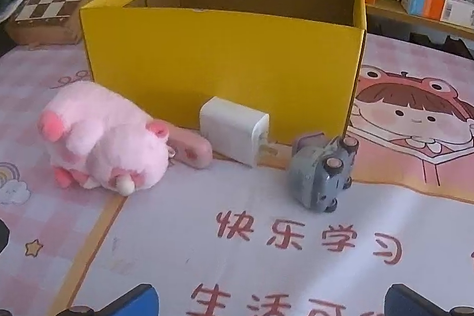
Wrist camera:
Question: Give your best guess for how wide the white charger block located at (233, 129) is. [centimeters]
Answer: ~5.8 cm

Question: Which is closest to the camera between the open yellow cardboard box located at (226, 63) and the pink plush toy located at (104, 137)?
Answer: The pink plush toy

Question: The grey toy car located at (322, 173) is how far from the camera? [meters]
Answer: ~0.255 m

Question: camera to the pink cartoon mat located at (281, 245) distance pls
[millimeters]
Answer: ~260 mm

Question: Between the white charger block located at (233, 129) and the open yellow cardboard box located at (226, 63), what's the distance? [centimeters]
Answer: ~5.3 cm

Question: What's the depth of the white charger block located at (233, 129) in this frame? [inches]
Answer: ~11.4 in

